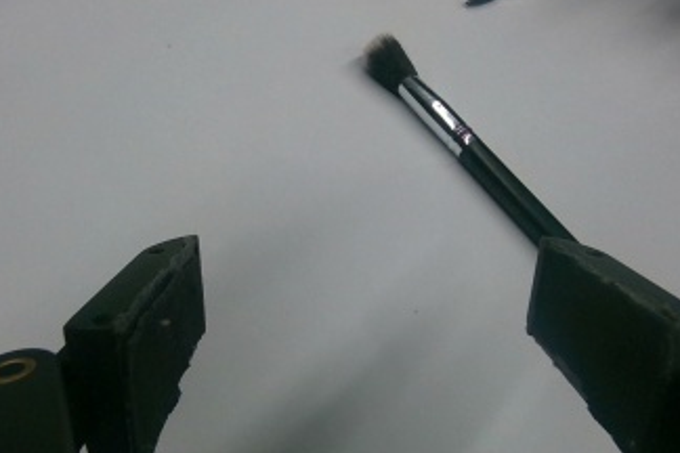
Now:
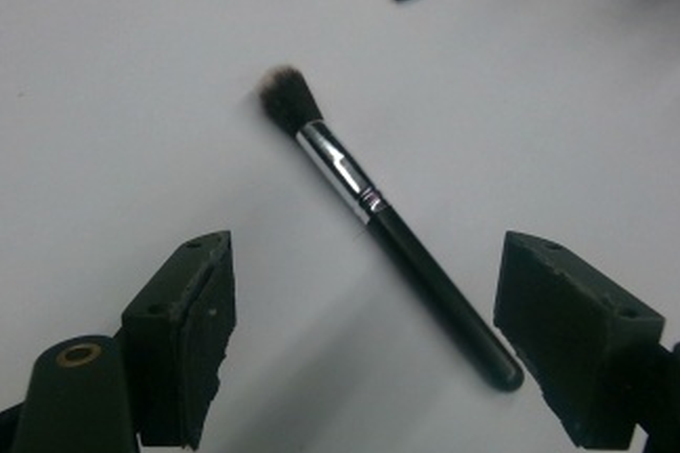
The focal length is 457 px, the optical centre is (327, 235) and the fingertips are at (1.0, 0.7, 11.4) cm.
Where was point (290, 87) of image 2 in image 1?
[393, 49]
